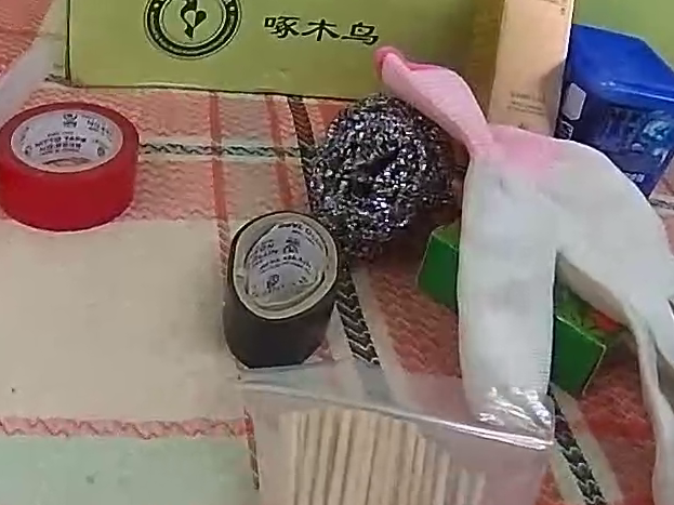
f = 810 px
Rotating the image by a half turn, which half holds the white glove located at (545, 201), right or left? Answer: left
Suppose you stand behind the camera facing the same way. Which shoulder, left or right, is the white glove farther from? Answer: left
